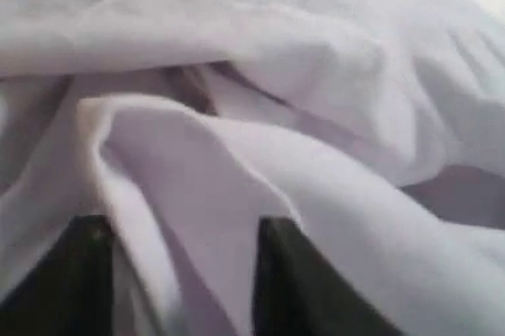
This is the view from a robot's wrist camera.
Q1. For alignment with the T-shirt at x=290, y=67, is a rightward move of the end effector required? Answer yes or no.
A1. yes

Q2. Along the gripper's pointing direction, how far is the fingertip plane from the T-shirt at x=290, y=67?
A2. 2.9 inches.

